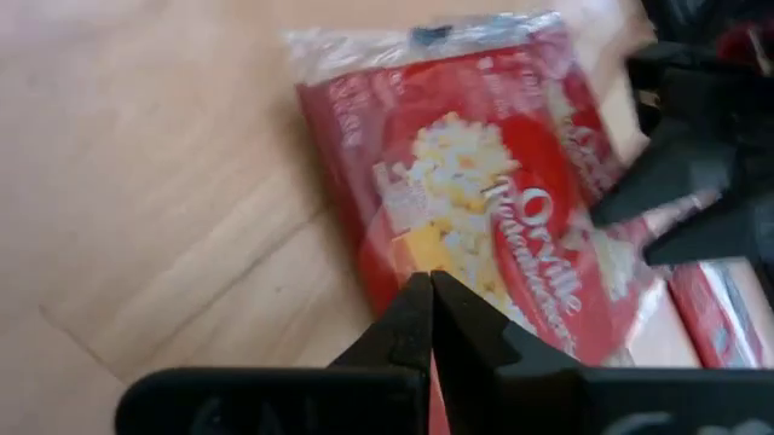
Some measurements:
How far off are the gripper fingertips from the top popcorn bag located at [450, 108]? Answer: I'd put it at 5.9 centimeters.
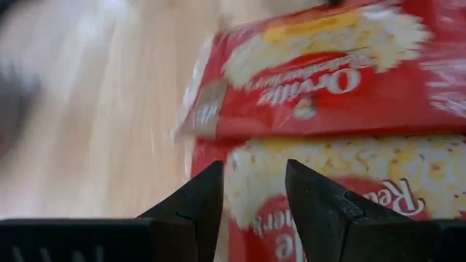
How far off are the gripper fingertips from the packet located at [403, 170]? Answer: I'd put it at 6.3 centimeters.
